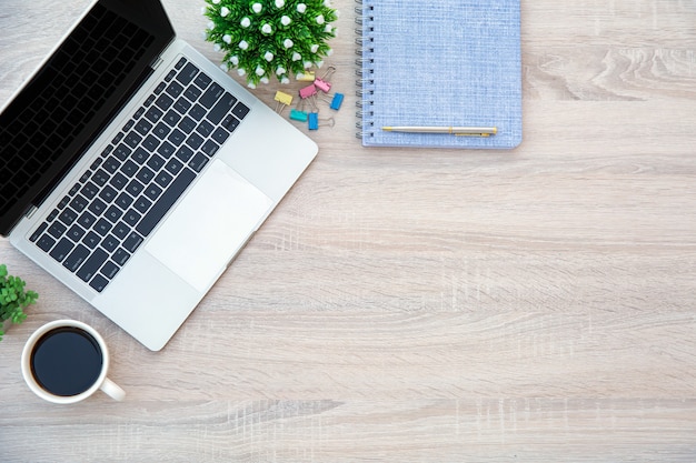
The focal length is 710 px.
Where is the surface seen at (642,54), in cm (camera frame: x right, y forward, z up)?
(41, 99, 25)

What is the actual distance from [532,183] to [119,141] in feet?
1.80

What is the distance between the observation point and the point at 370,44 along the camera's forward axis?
3.10 feet

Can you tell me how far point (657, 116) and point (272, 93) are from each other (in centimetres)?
53

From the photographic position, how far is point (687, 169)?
985mm

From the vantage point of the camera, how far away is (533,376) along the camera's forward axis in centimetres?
95

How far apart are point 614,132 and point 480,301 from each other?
299 millimetres

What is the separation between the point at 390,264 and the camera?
949mm

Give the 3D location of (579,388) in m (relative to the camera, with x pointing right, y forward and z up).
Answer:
(0.31, 0.96, -0.21)

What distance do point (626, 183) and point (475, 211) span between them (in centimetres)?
22

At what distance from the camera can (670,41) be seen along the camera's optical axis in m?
0.99

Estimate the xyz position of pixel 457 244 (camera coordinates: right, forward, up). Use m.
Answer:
(0.15, 0.96, -0.02)

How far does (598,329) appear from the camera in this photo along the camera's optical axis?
96 cm

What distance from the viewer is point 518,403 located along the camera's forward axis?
3.11 feet

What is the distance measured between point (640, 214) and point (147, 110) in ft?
2.22

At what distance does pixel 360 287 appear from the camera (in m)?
0.94

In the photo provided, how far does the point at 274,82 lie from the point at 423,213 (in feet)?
0.87

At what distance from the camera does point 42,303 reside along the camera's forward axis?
2.96 feet
